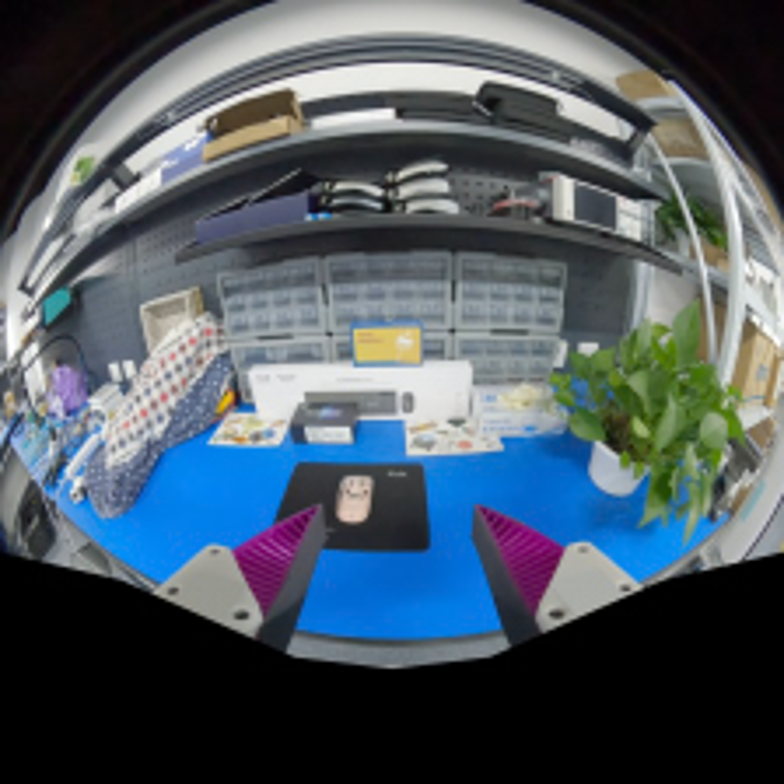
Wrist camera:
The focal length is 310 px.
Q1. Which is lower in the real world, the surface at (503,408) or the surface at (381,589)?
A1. the surface at (381,589)

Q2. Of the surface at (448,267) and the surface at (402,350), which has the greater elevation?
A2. the surface at (448,267)

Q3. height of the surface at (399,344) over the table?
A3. roughly 7.7 inches

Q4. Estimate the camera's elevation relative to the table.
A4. roughly 16.4 inches

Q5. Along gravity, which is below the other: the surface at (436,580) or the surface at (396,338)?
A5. the surface at (436,580)

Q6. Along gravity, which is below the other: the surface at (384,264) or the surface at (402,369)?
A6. the surface at (402,369)

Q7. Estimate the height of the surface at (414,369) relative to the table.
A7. roughly 5.4 inches

